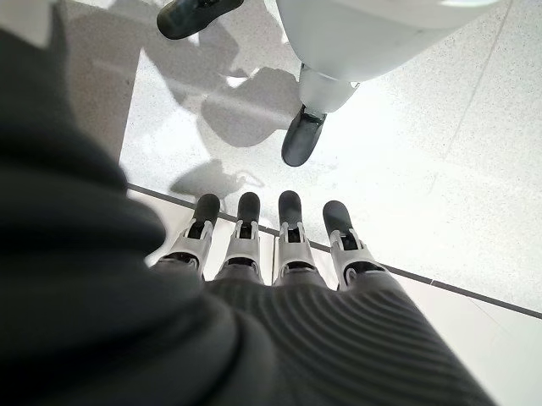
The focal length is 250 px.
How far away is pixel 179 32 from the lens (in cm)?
50.5

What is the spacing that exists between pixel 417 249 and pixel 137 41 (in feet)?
2.578

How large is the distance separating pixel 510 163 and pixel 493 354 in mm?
431

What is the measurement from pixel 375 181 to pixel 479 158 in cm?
21.9

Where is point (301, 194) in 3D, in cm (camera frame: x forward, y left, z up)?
(58.7, -12.0, 2.4)

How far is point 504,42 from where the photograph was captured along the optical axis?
488 mm

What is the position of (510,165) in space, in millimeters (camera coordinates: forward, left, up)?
(536, -562, 84)

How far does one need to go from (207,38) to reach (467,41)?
0.526 meters

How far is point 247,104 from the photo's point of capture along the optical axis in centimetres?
55.5

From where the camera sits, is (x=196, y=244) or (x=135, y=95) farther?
(x=135, y=95)

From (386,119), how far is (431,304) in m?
0.367

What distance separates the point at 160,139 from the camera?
1.931 feet

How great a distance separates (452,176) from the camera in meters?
0.552

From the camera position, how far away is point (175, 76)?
1.831 ft

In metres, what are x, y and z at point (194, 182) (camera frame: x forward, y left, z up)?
(0.601, 0.131, 0.053)

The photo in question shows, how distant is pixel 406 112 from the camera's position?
0.534 metres

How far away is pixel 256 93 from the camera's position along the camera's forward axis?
548 millimetres

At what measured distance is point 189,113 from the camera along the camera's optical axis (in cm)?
57.1

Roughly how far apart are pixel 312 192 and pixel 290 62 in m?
0.282

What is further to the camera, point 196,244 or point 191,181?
point 191,181
